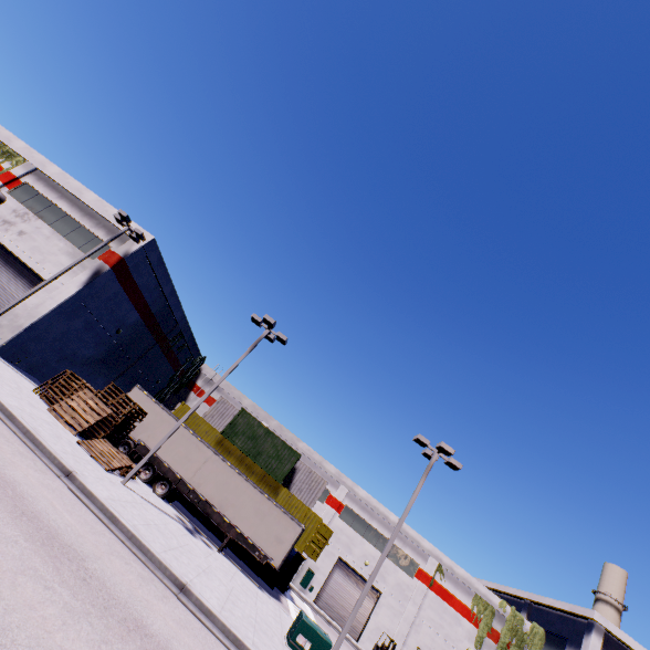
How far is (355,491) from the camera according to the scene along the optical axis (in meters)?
38.2

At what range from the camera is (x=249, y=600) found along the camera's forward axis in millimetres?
14509

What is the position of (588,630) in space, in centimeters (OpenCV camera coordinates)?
(2578, 3002, 3586)

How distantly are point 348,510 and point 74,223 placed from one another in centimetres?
3567

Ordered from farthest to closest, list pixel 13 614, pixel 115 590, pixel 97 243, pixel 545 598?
1. pixel 545 598
2. pixel 97 243
3. pixel 115 590
4. pixel 13 614

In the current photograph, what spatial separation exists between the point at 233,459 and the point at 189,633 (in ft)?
67.3

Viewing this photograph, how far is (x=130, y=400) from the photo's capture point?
1893cm

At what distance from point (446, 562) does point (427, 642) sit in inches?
268

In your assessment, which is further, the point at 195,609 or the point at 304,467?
the point at 304,467

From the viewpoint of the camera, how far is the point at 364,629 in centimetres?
3285

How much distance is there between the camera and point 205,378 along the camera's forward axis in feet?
137

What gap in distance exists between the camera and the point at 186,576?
10.8 metres

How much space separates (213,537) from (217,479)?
425cm

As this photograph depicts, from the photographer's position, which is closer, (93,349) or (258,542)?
(258,542)

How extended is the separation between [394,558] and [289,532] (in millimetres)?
19484

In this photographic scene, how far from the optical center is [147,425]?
24115mm

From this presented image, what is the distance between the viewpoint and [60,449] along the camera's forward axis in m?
12.2

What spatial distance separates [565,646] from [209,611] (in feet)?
153

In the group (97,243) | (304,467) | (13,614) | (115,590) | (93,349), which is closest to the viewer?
(13,614)

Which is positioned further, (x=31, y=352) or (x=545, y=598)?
(x=545, y=598)

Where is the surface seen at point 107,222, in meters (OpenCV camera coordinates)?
(-14.95, -7.00, 23.74)

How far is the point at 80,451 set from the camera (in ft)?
46.5

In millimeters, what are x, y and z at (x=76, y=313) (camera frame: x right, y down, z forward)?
(-15793, -717, 21932)
